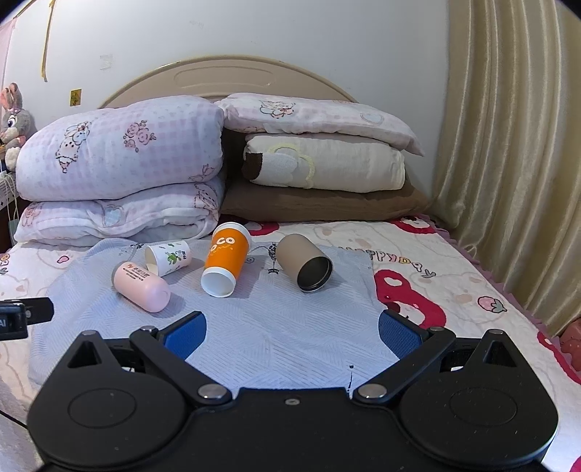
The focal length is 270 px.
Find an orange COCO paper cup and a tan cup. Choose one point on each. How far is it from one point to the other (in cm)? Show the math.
Orange COCO paper cup: at (231, 238), depth ≈ 49.7 cm
Tan cup: at (299, 257), depth ≈ 46.9 cm
Offset in the image plane ≈ 13.2 cm
Depth offset = 49.7 - 46.9 = 2.8 cm
Total distance = √(offset in the image plane² + depth offset²) = √(13.2² + 2.8²) = 13.5 cm
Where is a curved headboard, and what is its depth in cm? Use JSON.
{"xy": [212, 77], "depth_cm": 91.0}
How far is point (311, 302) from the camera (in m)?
0.47
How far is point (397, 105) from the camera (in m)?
1.13
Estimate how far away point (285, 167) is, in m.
0.70
